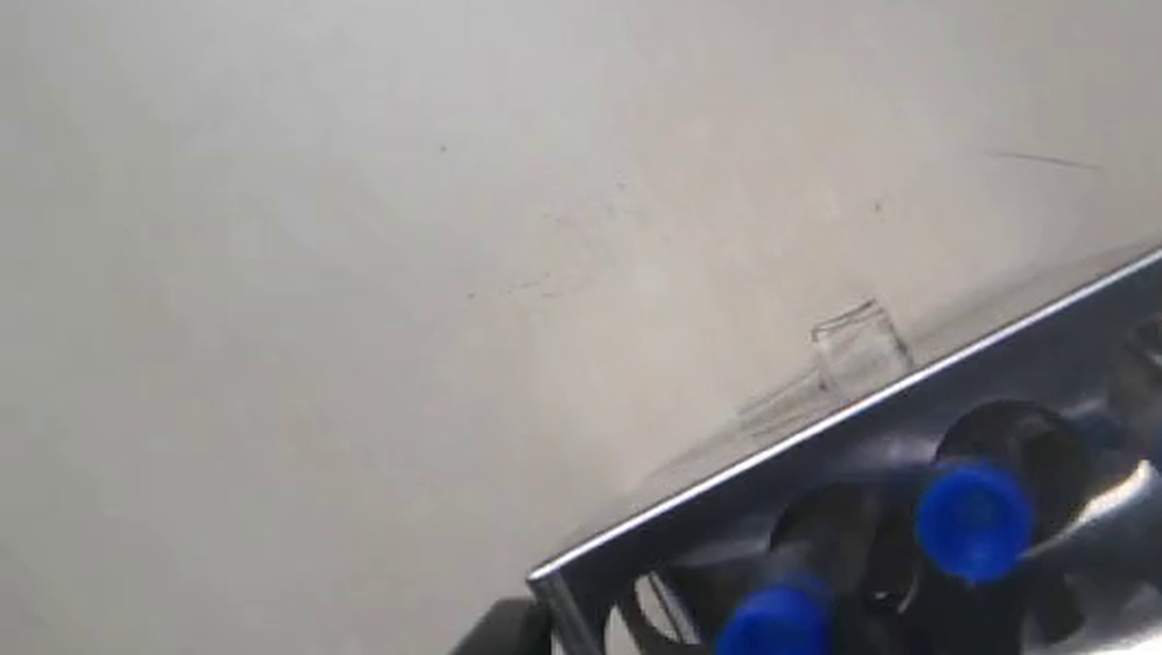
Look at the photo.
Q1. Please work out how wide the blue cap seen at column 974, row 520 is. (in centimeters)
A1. 1.2

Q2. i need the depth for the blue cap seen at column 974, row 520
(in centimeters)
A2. 11.5

